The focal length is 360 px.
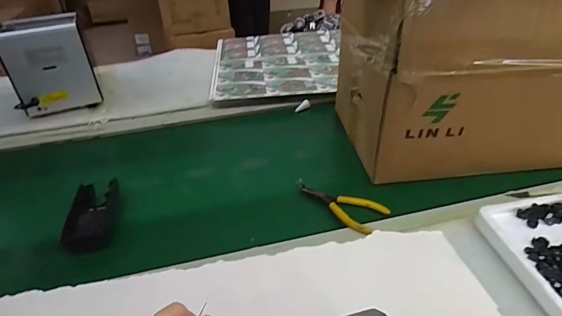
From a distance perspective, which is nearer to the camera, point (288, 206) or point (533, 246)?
point (533, 246)

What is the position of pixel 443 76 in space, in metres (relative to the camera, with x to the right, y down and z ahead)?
(0.171, -0.085, 0.382)

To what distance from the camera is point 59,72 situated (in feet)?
2.03

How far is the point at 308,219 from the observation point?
43.6cm

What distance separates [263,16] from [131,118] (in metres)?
1.89

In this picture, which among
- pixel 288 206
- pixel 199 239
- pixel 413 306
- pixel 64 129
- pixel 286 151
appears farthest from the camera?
pixel 64 129

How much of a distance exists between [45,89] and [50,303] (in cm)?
43.6

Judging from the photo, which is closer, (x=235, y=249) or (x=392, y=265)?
(x=392, y=265)

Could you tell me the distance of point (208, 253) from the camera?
395mm

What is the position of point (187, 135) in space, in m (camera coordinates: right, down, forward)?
(-0.153, -0.037, 0.597)

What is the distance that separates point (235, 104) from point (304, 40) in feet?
1.16

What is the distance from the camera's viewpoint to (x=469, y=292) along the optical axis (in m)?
0.33

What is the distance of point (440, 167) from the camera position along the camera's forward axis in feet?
1.55

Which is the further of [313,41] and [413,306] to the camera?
[313,41]

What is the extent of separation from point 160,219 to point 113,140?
0.24 meters

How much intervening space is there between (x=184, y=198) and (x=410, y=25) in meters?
0.33

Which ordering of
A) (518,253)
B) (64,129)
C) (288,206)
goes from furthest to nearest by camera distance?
(64,129), (288,206), (518,253)

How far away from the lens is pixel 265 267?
352 millimetres

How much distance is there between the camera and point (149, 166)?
52.2cm

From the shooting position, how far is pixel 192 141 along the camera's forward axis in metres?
0.58

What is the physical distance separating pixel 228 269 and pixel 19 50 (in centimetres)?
48.2

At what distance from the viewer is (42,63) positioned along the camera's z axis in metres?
0.59

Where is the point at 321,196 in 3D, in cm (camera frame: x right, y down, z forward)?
(5.1, 4.8, 45.8)
